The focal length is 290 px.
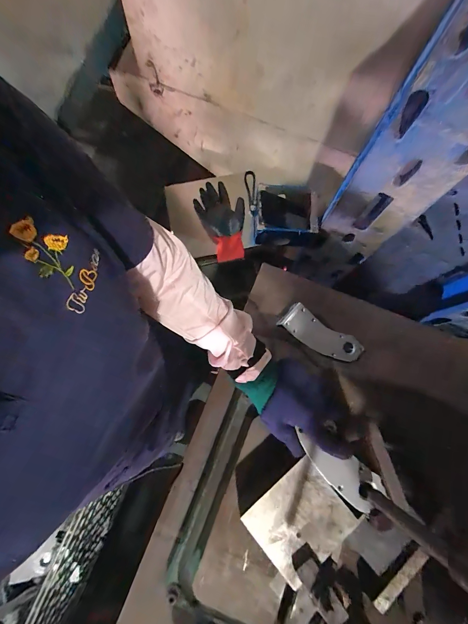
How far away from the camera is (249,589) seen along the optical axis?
1.526ft

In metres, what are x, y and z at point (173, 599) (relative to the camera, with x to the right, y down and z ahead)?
(-0.097, 0.461, 0.465)

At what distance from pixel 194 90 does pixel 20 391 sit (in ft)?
2.51

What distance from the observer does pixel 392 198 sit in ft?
1.76

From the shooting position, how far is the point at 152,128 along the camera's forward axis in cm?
85.3

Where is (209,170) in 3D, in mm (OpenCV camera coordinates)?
(-78, -455, 932)

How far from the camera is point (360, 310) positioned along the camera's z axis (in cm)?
62.4

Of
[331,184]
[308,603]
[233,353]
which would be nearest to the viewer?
[233,353]

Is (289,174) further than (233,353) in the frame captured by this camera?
Yes

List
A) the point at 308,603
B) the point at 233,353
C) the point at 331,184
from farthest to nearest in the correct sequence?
1. the point at 331,184
2. the point at 308,603
3. the point at 233,353

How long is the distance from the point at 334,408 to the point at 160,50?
79.5 centimetres

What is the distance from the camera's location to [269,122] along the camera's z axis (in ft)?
2.36

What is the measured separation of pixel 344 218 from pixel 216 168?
1.514 feet

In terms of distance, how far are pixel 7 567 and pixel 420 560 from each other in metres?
0.52

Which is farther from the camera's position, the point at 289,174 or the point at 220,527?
the point at 289,174

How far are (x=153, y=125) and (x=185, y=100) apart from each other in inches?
6.67

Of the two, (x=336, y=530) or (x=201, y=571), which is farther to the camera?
(x=201, y=571)

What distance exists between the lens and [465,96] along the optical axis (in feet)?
1.14

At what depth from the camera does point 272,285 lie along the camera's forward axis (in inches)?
25.55

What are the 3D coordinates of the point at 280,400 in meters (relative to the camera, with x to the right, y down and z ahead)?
(0.068, 0.132, 0.430)

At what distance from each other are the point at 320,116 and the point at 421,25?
0.24 meters

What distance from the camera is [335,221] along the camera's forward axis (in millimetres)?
694

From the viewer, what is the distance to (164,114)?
79.1 centimetres
